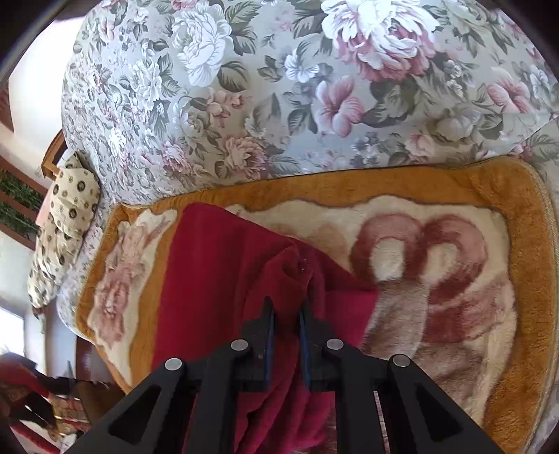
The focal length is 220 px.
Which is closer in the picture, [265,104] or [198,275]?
[198,275]

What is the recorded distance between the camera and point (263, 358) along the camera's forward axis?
0.232ft

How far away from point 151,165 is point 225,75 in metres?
0.283

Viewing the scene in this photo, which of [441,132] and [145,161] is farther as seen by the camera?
[145,161]

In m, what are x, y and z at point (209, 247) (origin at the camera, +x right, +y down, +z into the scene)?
(-0.061, 0.000, 0.179)

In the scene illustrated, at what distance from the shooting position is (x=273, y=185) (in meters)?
0.305

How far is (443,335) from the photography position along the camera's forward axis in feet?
0.412

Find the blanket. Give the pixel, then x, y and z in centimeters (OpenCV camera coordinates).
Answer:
(454, 279), at (14.4, 2.7, 13.6)

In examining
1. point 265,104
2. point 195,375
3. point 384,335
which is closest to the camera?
point 195,375

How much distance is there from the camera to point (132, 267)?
0.416 meters

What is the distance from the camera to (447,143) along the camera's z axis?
0.521 feet

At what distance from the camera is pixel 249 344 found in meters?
0.073

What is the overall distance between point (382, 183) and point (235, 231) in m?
0.167

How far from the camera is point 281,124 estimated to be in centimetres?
23.2

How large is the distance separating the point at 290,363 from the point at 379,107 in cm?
23.5

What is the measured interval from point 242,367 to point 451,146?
26.2 cm

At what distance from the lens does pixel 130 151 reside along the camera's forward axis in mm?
385

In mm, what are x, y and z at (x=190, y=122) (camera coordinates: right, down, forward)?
(-139, -193, 273)
